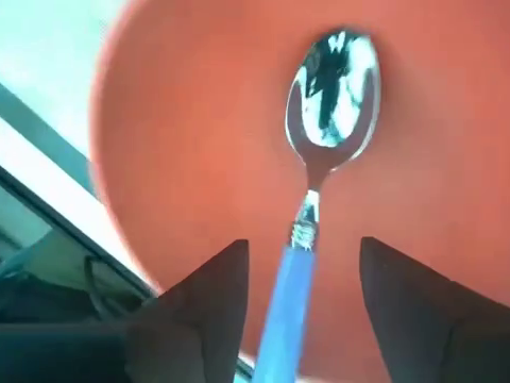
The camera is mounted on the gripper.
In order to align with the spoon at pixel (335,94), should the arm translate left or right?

right

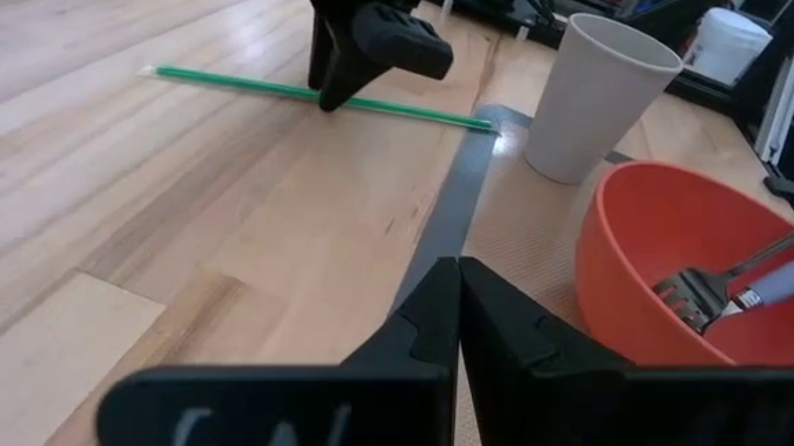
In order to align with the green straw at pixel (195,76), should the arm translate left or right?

left

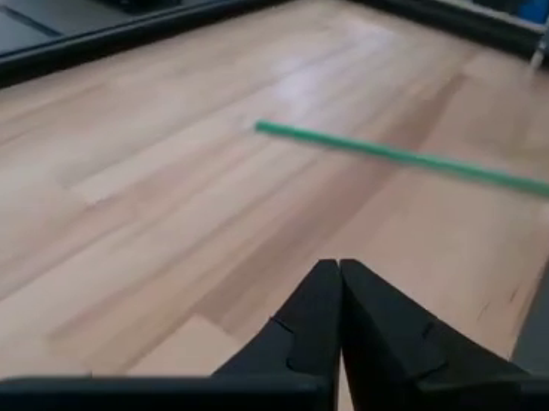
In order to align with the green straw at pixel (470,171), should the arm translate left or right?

right

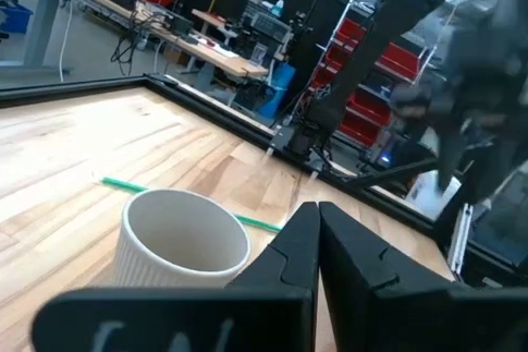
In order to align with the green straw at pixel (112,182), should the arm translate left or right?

left

